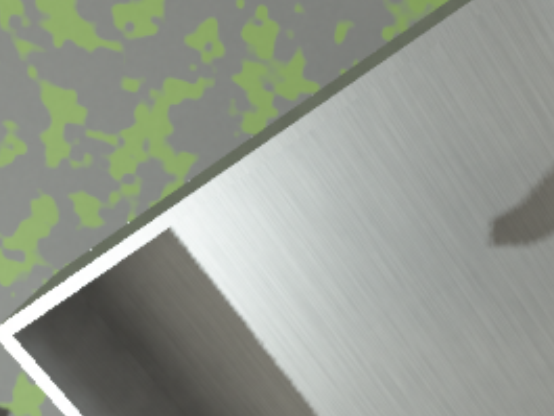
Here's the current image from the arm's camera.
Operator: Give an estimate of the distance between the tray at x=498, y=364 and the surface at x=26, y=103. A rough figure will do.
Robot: 136 millimeters
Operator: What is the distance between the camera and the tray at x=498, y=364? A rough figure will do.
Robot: 224 millimeters
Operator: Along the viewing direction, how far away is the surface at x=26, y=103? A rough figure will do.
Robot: 225 millimeters
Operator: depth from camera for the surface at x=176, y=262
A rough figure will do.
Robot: 228 millimeters
